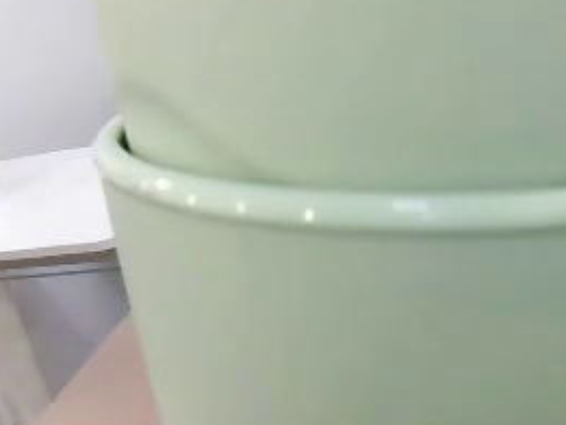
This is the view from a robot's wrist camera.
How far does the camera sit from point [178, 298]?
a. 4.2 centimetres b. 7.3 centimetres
b.
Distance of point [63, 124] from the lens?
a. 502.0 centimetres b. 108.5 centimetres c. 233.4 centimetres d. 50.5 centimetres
c.
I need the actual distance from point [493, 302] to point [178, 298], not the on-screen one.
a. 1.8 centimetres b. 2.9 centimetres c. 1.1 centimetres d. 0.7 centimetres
b.
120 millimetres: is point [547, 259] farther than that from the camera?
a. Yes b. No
b.
